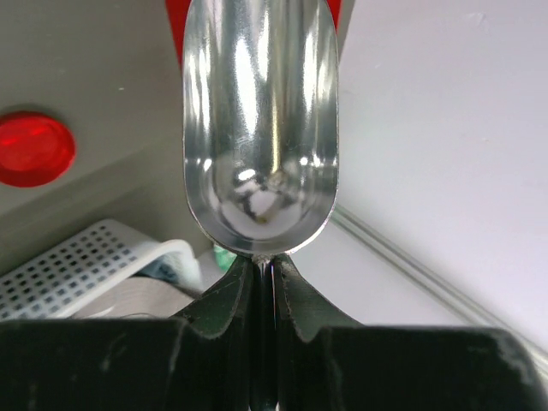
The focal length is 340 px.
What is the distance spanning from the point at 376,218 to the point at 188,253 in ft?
1.50

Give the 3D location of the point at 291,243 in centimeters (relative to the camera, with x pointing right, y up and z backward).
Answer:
(0.6, -1.3, -12.4)

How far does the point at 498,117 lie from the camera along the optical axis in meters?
0.44

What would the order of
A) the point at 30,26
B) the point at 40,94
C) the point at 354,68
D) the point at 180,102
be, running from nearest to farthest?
the point at 30,26, the point at 40,94, the point at 180,102, the point at 354,68

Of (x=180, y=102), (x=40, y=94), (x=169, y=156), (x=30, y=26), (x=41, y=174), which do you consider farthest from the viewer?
(x=169, y=156)

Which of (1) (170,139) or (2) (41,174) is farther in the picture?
(1) (170,139)

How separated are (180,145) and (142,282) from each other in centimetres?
16.6

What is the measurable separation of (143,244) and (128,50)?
0.585 feet

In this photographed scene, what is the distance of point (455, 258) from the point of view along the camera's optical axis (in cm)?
60.5

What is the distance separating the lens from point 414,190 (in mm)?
594

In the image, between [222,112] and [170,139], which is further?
[170,139]

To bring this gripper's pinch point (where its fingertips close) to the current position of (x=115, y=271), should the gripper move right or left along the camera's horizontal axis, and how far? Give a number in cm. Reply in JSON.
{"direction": "left", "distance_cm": 14.1}

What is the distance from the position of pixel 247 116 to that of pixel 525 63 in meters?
0.44

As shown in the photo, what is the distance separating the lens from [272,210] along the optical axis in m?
0.12

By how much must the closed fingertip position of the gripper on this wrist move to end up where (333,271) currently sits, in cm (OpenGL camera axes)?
(12.3, -10.5, -52.1)

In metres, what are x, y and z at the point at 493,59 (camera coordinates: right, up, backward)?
(0.275, 0.186, -0.415)

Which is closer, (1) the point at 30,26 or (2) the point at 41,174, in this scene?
(1) the point at 30,26

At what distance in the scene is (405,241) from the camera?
2.200 ft

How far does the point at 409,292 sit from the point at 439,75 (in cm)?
39.5

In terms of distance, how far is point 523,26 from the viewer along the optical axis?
1.246 ft

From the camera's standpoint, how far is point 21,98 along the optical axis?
0.25 m

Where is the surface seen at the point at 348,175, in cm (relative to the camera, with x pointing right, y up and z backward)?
(15.2, 6.8, -68.9)

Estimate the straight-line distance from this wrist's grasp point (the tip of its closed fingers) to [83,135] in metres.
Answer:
0.25

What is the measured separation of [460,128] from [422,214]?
7.02 inches

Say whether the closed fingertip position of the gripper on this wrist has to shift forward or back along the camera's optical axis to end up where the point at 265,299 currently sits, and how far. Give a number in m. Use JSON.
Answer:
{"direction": "back", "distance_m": 0.052}

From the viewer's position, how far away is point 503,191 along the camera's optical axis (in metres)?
0.49

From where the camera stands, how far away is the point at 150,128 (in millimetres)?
356
